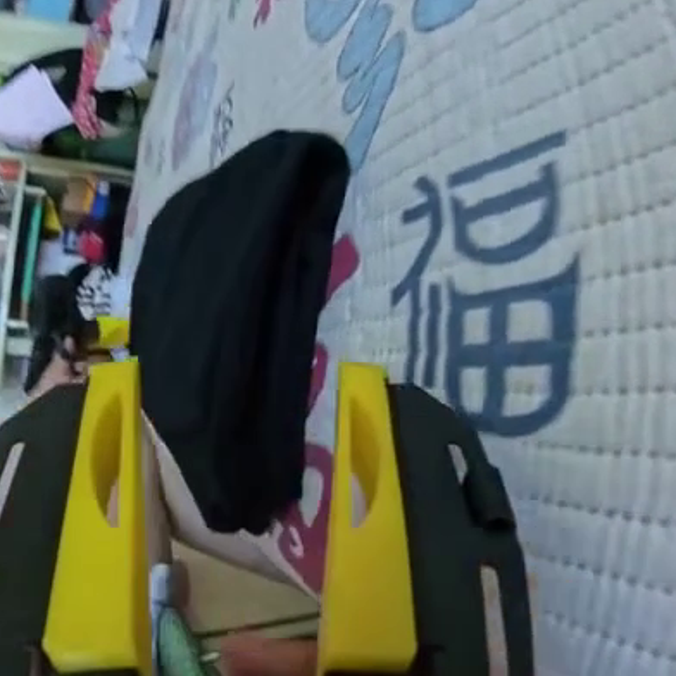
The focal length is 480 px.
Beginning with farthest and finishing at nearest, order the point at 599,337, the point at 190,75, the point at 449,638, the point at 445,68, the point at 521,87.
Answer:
1. the point at 190,75
2. the point at 445,68
3. the point at 521,87
4. the point at 599,337
5. the point at 449,638

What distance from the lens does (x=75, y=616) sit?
54 mm

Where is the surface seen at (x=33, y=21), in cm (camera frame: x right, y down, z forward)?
(-154.3, -177.7, 198.0)

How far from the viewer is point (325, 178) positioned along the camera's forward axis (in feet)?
0.719

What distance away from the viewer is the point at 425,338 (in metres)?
0.168

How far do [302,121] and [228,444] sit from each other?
0.604 feet

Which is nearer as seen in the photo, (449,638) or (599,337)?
(449,638)

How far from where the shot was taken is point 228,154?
385mm

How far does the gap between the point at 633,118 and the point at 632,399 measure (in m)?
0.068

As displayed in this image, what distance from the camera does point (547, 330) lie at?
0.125 meters

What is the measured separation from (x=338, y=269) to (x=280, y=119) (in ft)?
0.447

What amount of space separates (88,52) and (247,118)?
5.824 ft

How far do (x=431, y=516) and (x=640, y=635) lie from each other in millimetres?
62

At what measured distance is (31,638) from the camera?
0.050m

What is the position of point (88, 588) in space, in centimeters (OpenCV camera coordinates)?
(-3.5, 3.7, 5.8)

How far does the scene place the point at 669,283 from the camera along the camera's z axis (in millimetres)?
97

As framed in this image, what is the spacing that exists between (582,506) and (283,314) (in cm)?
15.2

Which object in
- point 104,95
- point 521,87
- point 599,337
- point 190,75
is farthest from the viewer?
point 104,95

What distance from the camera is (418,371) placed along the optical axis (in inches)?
6.63

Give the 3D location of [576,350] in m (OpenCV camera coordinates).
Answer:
(0.060, 0.002, 0.117)

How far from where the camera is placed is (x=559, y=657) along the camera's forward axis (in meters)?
0.100

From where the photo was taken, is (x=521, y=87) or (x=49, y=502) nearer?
(x=49, y=502)
